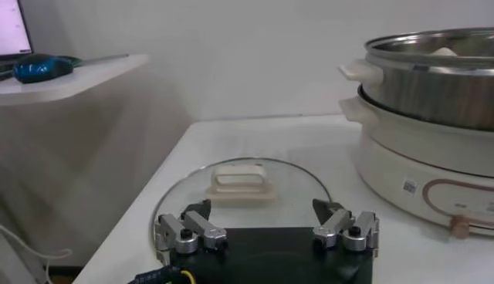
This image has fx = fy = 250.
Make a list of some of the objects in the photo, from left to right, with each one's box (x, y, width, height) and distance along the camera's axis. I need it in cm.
1. white cable: [0, 225, 73, 59], 109.7 cm
2. blue computer mouse: [13, 54, 61, 29], 38.2 cm
3. glass pot lid: [151, 157, 179, 85], 43.5 cm
4. stainless steel steamer pot: [340, 28, 154, 103], 26.4 cm
5. white electric cooker: [340, 97, 154, 141], 30.5 cm

